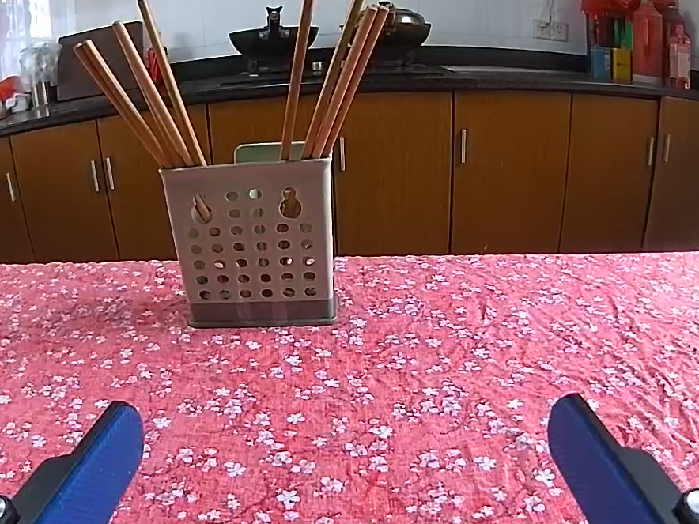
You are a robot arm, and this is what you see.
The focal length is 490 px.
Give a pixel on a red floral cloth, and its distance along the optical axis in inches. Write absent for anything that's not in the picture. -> (428,381), 13 inches
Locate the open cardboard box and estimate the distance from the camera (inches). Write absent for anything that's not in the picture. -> absent
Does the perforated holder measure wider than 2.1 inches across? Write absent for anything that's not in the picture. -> yes
